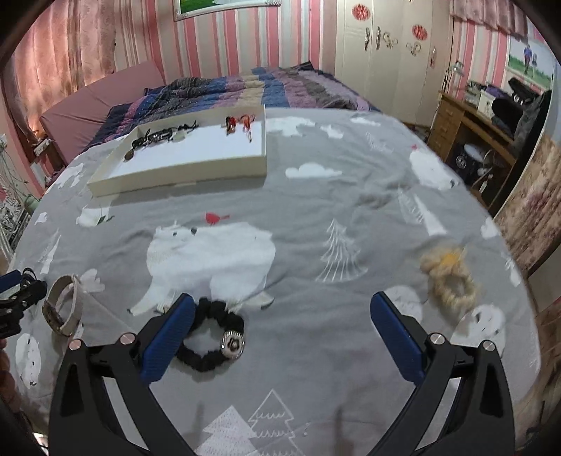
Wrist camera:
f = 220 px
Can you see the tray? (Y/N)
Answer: Y
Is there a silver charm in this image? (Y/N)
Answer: Y
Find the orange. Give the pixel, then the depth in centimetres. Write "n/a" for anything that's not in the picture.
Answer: n/a
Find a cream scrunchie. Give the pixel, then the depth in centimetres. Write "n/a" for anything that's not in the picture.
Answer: [451, 281], 18.0 cm
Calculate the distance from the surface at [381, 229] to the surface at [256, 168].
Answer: 18.1 cm
